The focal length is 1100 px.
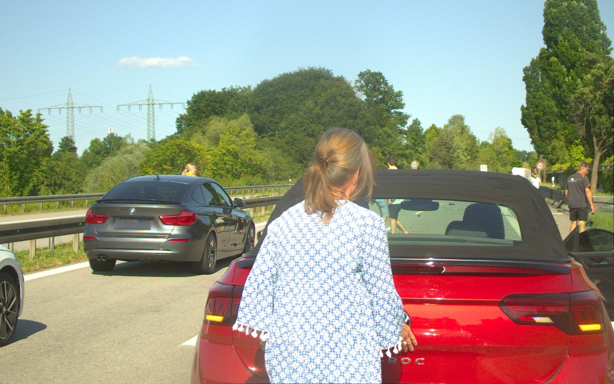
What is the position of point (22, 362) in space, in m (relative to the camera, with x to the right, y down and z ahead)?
(-2.24, 1.38, 8.72)

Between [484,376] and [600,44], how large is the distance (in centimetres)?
5801

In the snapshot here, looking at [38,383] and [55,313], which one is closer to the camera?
[38,383]

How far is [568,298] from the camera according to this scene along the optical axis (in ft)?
13.2

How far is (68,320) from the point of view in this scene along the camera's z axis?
11.2 meters

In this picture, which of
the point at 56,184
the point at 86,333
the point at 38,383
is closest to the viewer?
the point at 38,383

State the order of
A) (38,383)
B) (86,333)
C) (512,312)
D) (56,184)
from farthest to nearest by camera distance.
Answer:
(56,184), (86,333), (38,383), (512,312)

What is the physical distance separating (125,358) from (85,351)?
1.69ft

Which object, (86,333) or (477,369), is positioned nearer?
(477,369)

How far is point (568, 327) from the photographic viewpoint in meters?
4.14

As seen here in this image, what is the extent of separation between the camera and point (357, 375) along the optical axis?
11.6ft

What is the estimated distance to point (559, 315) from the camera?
13.2 feet

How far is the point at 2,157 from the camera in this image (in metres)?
72.2

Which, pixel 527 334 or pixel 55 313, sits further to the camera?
pixel 55 313

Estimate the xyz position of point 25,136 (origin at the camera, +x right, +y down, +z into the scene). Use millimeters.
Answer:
(-18174, -3332, 71164)

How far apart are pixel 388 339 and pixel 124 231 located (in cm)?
1212

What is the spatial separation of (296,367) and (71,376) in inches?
196

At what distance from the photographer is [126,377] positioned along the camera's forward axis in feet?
26.7

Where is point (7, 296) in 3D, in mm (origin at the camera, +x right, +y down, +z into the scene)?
(-2518, 912, 9262)

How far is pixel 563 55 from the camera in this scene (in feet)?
198

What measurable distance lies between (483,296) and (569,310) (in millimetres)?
344

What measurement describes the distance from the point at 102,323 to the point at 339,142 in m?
7.69

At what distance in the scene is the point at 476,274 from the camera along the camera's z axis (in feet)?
13.2
